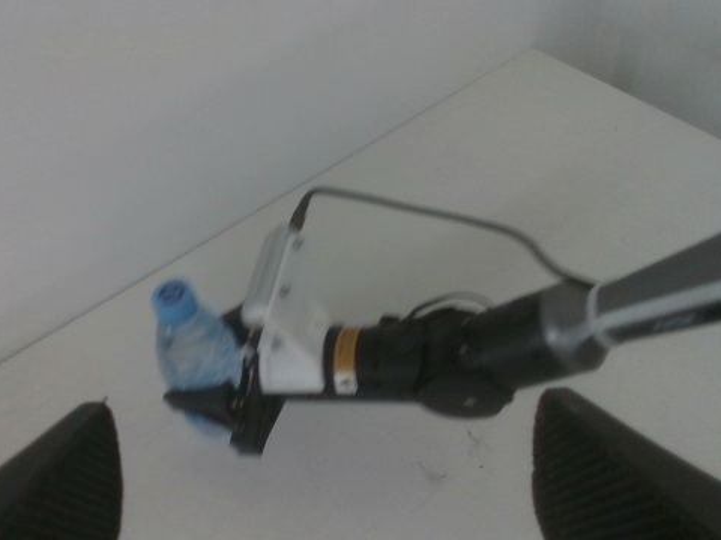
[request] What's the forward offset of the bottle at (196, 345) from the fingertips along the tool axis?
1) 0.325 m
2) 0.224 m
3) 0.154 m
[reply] 1) 0.325 m
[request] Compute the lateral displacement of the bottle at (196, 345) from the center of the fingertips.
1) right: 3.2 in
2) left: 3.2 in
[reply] 2) left: 3.2 in
